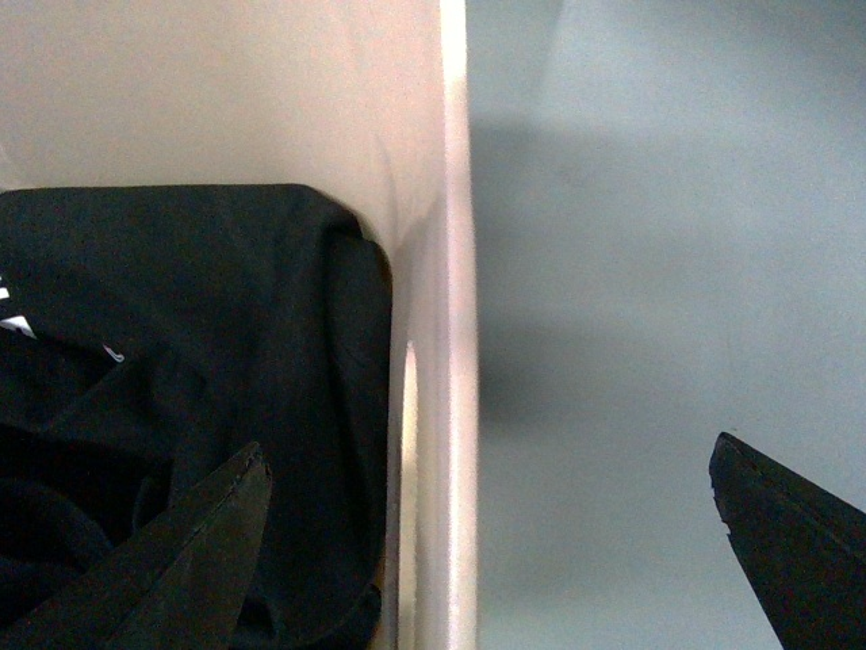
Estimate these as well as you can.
Prompt: Is the black garment at (203, 321) less than 2 in away from the gripper tips or not?
Options: Yes | No
Response: No

